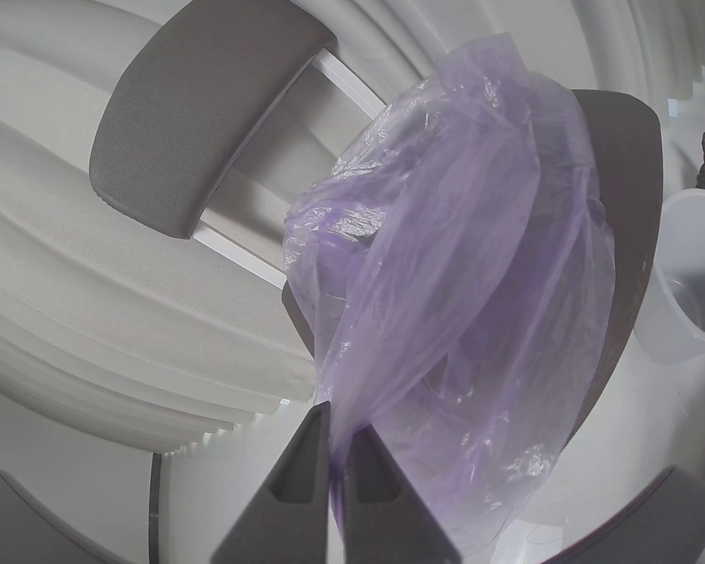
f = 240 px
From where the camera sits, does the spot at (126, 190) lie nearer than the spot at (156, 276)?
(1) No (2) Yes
2
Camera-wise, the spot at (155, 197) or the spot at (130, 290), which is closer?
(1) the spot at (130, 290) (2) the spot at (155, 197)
2
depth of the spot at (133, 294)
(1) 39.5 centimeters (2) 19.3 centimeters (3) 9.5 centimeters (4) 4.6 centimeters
1
